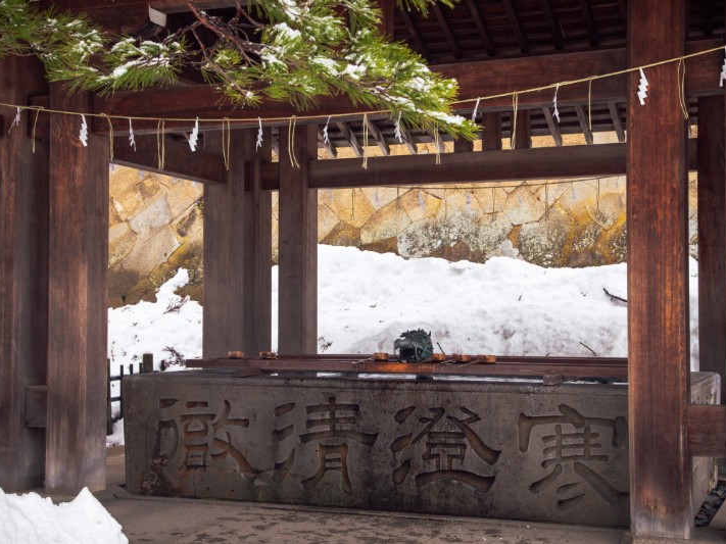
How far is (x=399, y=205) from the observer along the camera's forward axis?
24399mm

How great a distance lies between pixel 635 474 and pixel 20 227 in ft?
16.3

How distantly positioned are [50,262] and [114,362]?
460 inches

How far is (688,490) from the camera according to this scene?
5.24 m

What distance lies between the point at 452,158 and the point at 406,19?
7.20 ft

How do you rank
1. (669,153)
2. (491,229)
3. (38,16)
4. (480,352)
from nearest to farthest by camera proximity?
(38,16)
(669,153)
(480,352)
(491,229)

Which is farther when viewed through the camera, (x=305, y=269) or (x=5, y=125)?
(x=305, y=269)

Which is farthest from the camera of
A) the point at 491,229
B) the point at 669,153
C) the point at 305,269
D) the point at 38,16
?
the point at 491,229

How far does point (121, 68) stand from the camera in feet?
13.0

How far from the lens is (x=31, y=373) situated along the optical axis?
709 centimetres

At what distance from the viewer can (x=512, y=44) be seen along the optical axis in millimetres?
8214

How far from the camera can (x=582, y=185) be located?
915 inches

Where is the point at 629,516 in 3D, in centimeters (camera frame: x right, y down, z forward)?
(174, 160, 574)

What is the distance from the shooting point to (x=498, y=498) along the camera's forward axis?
240 inches

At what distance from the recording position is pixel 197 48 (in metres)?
8.59

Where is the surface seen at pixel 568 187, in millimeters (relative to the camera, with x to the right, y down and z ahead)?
(5431, -2243, 23261)

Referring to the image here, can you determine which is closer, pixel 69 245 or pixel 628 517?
pixel 628 517

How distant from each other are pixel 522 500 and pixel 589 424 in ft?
2.31

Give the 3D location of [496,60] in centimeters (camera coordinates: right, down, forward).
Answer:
(89, -141, 586)

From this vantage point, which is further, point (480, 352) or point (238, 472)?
point (480, 352)

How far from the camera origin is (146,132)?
22.4ft

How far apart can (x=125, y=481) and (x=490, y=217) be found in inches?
685

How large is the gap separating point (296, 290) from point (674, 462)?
5525 millimetres
